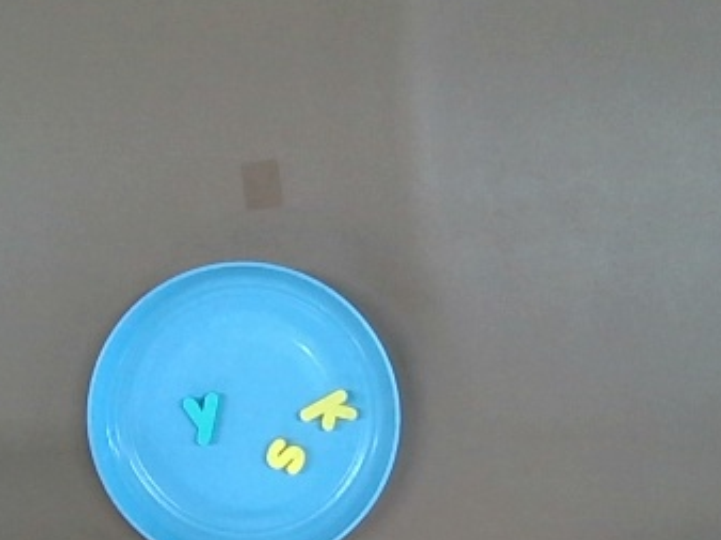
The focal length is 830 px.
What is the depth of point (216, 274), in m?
0.52
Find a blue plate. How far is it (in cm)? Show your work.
Pixel: (237, 457)
Edge pixels: (88, 417), (399, 417)
Size in the image = 399 - 88 = 311 px
Actual size ≈ 19.6 cm
Depth = focal length × actual size / size in the image = 830 × 19.6 / 311 = 52.3 cm
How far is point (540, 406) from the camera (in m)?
0.54
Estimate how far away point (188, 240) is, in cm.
53.1
